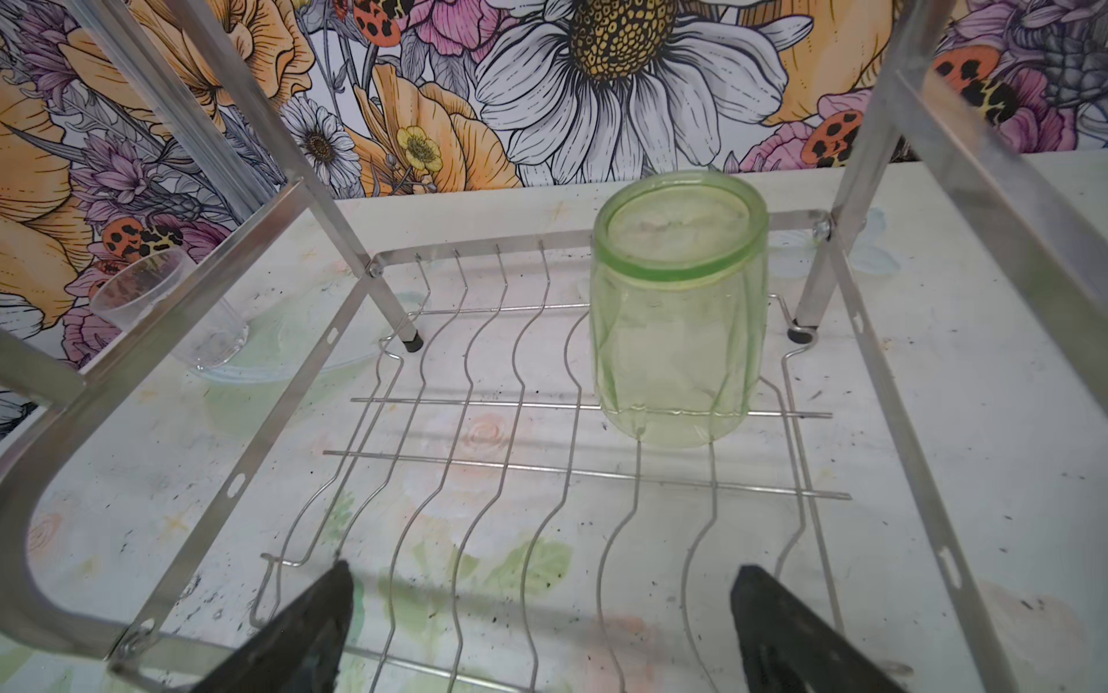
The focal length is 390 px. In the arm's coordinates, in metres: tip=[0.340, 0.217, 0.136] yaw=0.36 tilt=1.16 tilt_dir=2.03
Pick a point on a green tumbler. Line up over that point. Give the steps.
Green tumbler: pixel (677, 323)
Where the gripper would land: (598, 648)
Error right in the picture ≈ 0.050 m
Error up in the picture ≈ 0.076 m
Picture right, in the arm's axes = (cos(yaw), sin(yaw)) = (cos(0.36), sin(0.36)) = (0.936, 0.352)
Picture up, in the arm's axes = (-sin(yaw), cos(yaw)) = (-0.352, 0.936)
Move = error right · picture right + error up · picture up = 0.050 · (0.936, 0.352) + 0.076 · (-0.352, 0.936) = (0.020, 0.089) m
New position = tip + move = (0.340, 0.217) + (0.020, 0.089) = (0.360, 0.306) m
Length of the move = √(0.020² + 0.089²) = 0.091 m
Lined up before the move (within 0.02 m)? 0.091 ≥ 0.02, so no
